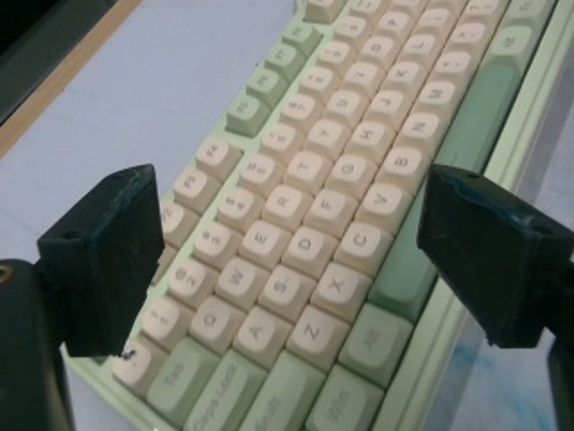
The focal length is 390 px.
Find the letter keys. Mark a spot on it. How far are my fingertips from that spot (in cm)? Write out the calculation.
Where the fingertips would meet: pixel (288, 199), depth: about 10.8 cm
Letter keys: pixel (313, 223), depth: about 15.7 cm
Forward = object depth - fingertip depth = 15.7 - 10.8 = 4.9 cm
Right of the fingertips: about 1.2 cm
Down from the fingertips: about 0.8 cm
Distance = sqrt(forward^2 + right^2 + down^2) = sqrt(4.9^2 + 1.2^2 + 0.8^2) = 5.1 cm
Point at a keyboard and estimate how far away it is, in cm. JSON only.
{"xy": [393, 117], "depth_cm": 17.0}
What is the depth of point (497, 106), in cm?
15.4
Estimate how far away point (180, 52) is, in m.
0.32
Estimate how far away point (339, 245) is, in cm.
14.8
